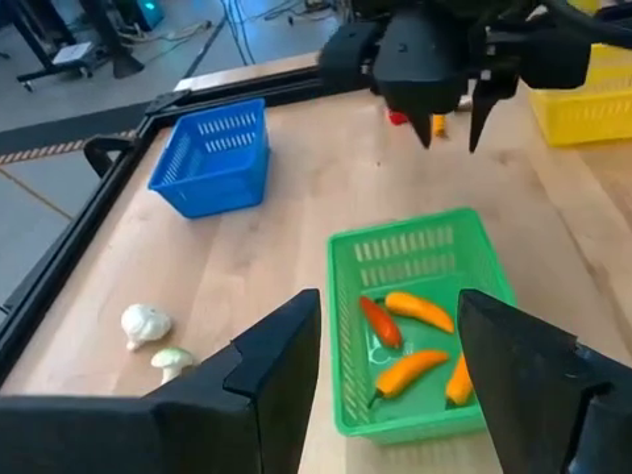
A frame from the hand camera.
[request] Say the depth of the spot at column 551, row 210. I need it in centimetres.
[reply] 35.9 cm
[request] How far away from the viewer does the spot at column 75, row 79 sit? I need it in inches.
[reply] 155.4 in
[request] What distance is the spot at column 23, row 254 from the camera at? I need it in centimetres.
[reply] 216.9 cm
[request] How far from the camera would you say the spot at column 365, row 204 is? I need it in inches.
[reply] 16.9 in
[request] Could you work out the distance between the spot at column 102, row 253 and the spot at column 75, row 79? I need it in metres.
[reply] 4.185 m
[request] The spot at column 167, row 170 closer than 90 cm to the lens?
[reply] yes
